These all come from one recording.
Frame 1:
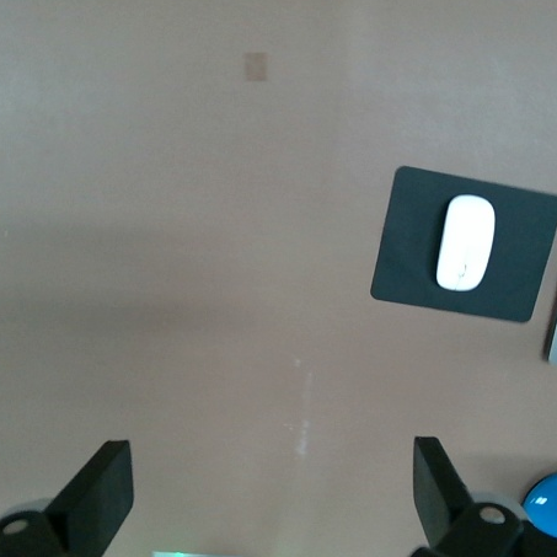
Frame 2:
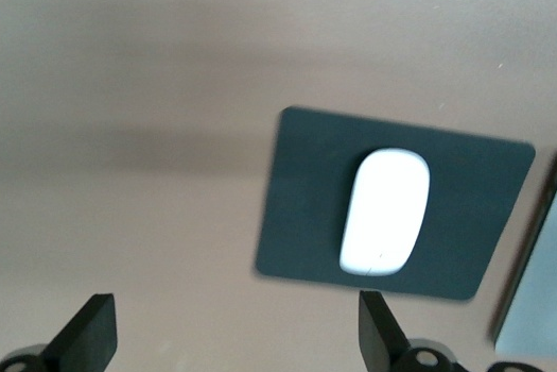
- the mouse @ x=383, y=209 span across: 60 millimetres
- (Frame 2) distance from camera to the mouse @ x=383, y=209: 323 millimetres
